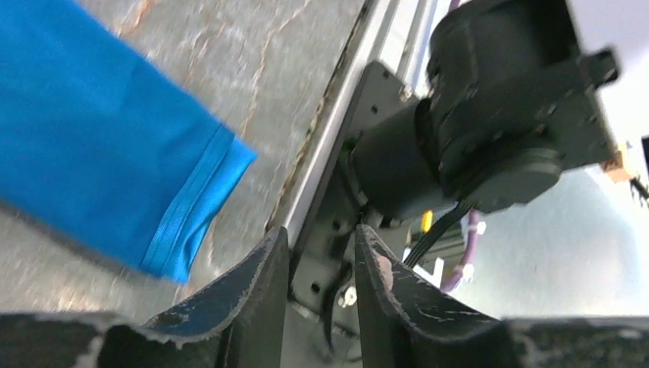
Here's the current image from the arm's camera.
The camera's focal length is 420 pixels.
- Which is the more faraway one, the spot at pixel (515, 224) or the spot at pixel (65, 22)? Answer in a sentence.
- As for the spot at pixel (515, 224) and the spot at pixel (65, 22), the farther away is the spot at pixel (515, 224).
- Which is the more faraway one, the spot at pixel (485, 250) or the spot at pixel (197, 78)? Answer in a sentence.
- As for the spot at pixel (485, 250) and the spot at pixel (197, 78), the farther away is the spot at pixel (485, 250).
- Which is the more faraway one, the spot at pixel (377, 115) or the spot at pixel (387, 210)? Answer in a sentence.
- As for the spot at pixel (377, 115) and the spot at pixel (387, 210), the farther away is the spot at pixel (377, 115).
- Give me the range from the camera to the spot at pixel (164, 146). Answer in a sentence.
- The spot at pixel (164, 146) lies at roughly 185 millimeters from the camera.
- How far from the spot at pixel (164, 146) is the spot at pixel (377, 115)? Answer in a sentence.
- The direct distance between the spot at pixel (377, 115) and the spot at pixel (164, 146) works out to 164 millimeters.
